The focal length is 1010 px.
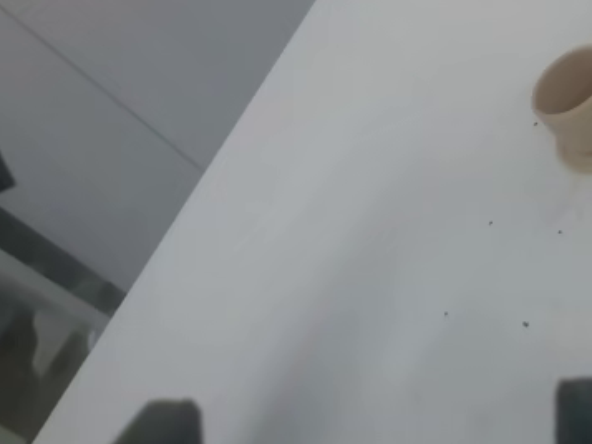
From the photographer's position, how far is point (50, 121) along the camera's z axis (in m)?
2.02

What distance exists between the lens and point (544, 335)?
54.6 cm

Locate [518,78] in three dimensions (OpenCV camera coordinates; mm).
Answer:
(157, -101, 705)

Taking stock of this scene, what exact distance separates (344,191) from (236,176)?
18.0cm

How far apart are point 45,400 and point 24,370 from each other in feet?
0.87

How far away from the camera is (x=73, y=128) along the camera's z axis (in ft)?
6.62

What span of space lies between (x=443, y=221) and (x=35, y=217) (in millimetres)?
1782

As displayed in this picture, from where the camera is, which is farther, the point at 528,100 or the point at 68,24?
the point at 68,24

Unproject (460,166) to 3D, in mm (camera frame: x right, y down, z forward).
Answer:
(114, -38, 693)

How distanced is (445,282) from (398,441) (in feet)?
0.35

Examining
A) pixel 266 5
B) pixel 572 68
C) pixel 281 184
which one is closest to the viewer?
pixel 572 68

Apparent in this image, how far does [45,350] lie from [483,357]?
266.4 cm

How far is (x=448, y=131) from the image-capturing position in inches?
28.70

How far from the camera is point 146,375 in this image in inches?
33.08

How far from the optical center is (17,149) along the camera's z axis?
6.978 ft

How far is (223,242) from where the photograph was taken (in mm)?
882

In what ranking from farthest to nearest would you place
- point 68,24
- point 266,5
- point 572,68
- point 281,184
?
point 68,24, point 266,5, point 281,184, point 572,68

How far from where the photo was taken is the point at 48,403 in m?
2.87

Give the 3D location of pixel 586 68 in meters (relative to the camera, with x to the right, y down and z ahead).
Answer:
(0.172, -0.091, 0.591)

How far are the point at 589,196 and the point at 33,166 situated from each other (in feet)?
5.71

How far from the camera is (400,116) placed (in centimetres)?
79.1

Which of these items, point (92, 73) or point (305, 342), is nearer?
point (305, 342)

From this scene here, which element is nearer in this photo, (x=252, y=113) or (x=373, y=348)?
(x=373, y=348)
